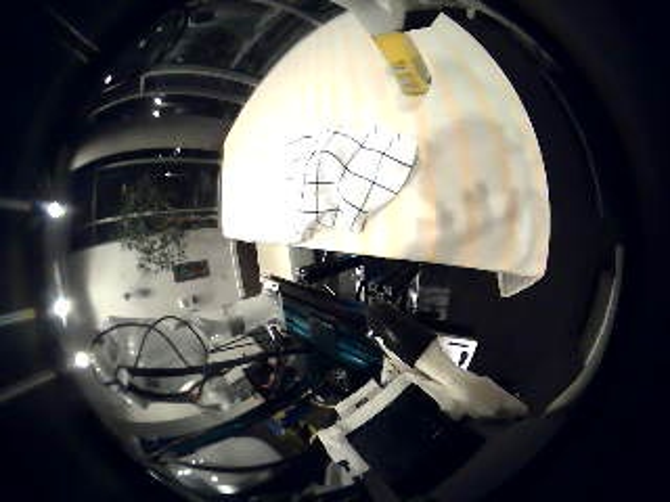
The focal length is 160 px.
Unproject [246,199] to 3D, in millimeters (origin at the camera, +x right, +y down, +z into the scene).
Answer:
(-452, -250, 751)

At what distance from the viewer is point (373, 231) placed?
0.302 meters

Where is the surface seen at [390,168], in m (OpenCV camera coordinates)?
(0.097, -0.130, 0.235)

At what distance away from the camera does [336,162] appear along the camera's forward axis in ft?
0.837

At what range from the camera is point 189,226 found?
239.7cm

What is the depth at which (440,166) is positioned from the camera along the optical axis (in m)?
0.205

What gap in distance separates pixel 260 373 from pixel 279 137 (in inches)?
33.75

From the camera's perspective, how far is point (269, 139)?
558 millimetres

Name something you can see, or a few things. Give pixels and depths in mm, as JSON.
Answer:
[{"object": "pale tabletop", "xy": [472, 210], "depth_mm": 183}]

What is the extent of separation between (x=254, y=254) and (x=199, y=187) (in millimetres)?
2009

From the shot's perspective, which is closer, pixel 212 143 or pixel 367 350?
pixel 367 350

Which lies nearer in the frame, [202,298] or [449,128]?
[449,128]

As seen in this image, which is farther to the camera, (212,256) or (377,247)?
(212,256)

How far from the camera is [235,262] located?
300.7 cm

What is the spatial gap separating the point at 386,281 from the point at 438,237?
0.433ft

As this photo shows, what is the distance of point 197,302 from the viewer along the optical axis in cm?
239.1

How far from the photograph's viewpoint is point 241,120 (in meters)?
0.853

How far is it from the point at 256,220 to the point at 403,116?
0.660 metres
